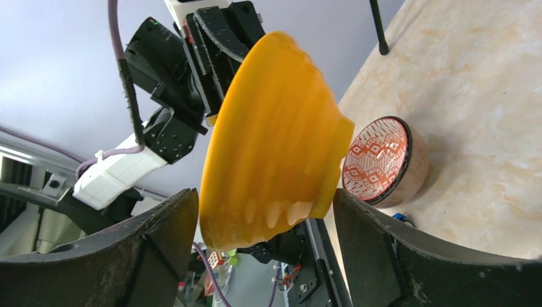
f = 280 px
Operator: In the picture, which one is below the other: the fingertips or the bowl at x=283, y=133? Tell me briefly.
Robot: In the picture, the fingertips are below the bowl at x=283, y=133.
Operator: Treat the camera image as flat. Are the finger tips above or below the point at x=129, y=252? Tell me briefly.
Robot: The finger tips appear above the point at x=129, y=252 in the camera image.
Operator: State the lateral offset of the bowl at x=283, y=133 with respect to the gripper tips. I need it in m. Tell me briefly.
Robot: Should be 0.009m to the right.
